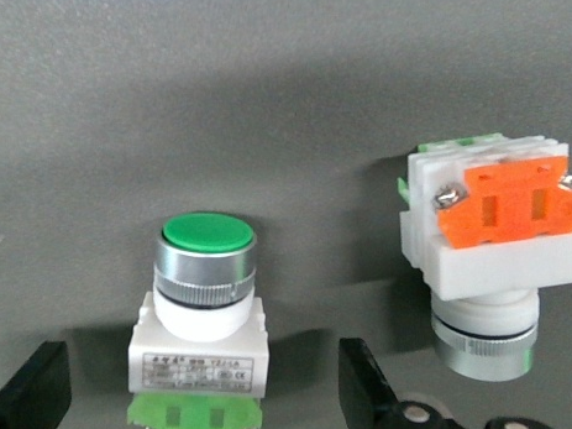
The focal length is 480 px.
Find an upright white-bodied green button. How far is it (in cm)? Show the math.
Pixel: (203, 318)
Opposite edges: (134, 333), (267, 333)
Size in the image = 267 - 134 = 133 px
True size: about 3.6 cm
Depth = focal length * true size / size in the image = 480 * 3.6 / 133 = 13.0 cm
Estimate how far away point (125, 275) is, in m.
0.15
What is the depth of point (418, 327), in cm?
15.6
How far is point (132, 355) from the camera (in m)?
0.12
